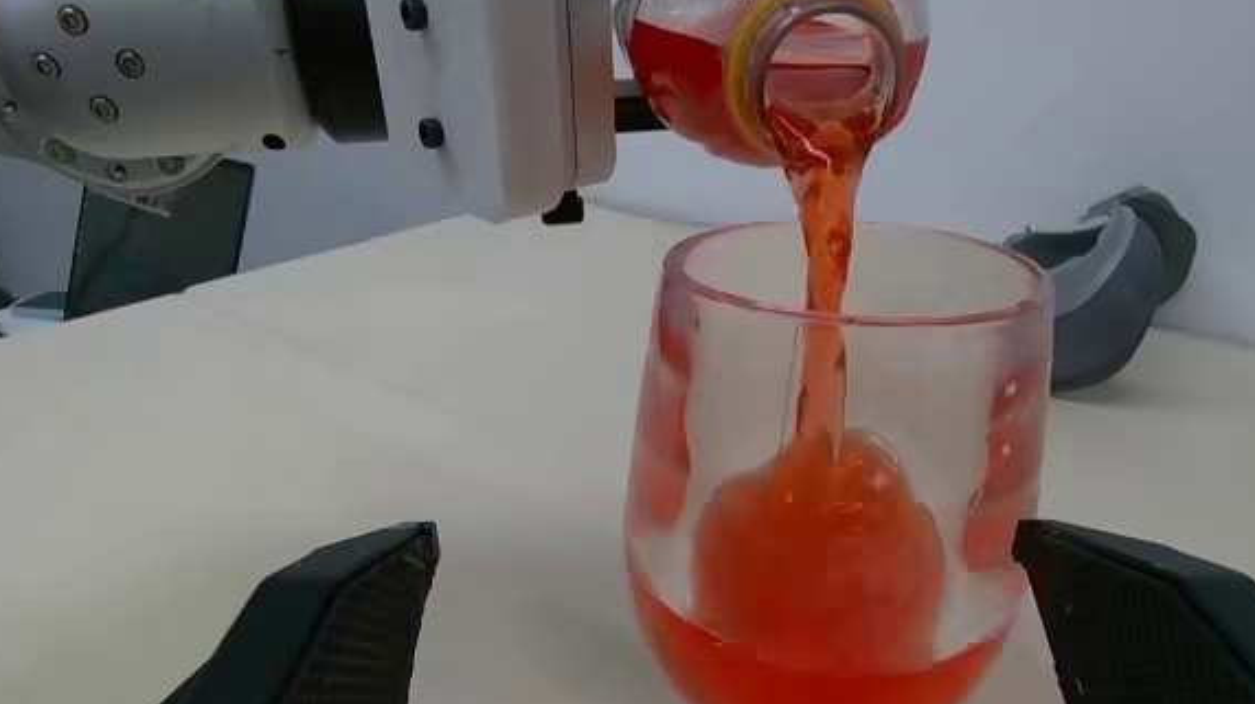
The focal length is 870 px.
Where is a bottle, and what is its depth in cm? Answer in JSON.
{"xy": [736, 29], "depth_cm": 13.9}
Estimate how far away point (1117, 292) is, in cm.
46.3
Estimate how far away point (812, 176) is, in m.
0.144
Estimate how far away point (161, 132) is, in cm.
20.2
